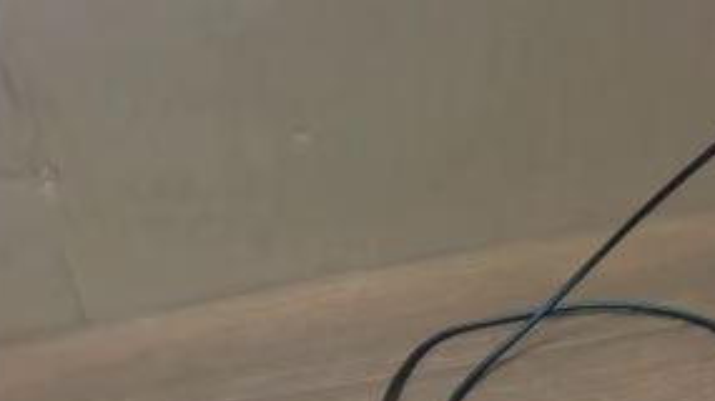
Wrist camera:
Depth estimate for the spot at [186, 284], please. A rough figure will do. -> 635 millimeters
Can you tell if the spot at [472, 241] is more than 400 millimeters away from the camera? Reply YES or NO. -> YES
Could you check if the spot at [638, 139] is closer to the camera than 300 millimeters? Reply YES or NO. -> NO
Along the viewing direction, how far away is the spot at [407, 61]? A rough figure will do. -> 600 millimeters
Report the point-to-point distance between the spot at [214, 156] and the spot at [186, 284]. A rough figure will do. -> 105 millimeters
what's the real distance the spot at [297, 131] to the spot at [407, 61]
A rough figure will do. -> 95 millimeters
